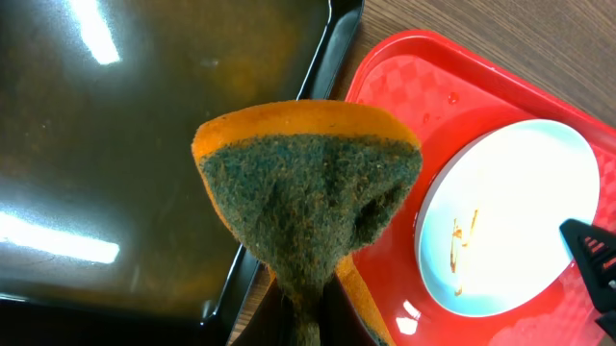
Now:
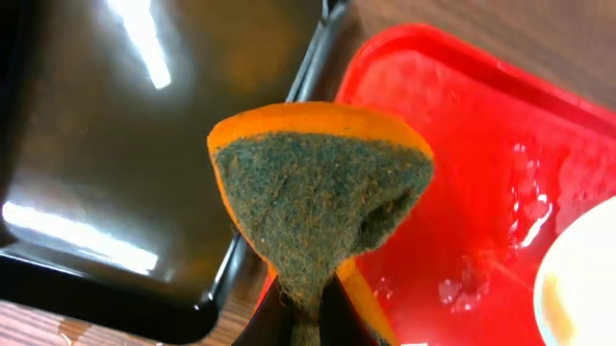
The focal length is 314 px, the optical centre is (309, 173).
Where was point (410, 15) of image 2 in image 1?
[410, 18]
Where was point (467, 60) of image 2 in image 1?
[464, 64]
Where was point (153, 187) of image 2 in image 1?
[147, 204]
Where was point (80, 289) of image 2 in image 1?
[70, 318]
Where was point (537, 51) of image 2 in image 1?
[523, 54]
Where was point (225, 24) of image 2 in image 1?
[222, 26]
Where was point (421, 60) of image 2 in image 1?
[420, 64]
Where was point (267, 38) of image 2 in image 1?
[267, 42]
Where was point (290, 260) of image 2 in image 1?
moved
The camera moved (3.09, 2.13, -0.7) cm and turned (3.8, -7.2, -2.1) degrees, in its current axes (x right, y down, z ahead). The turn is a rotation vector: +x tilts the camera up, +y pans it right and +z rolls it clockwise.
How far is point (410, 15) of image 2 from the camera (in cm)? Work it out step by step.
Match in image 1: (410, 18)
Lens distortion: small
Without the rotation = (410, 18) rotated by (-3.8, 7.2, 2.1) degrees = (457, 41)
Parallax in x = 457 − 410 = 47 px
Pixels from centre = 457 − 309 = 148 px
Depth = (focal length × move right − pixels from centre × move ahead) / parallax = (314 × 3.09 − 148 × (-0.7)) / 47 = (970.26 − (-103.6)) / 47 = 1073.86 / 47 = 22.8 cm
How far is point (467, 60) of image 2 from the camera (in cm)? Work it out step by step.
Match in image 1: (464, 64)
Lens distortion: small
Without the rotation = (464, 64) rotated by (-3.8, 7.2, 2.1) degrees = (516, 86)
Parallax in x = 516 − 467 = 49 px
Pixels from centre = 516 − 309 = 207 px
Depth = (focal length × move right − pixels from centre × move ahead) / parallax = (314 × 3.09 − 207 × (-0.7)) / 49 = (970.26 − (-144.9)) / 49 = 1115.16 / 49 = 22.8 cm
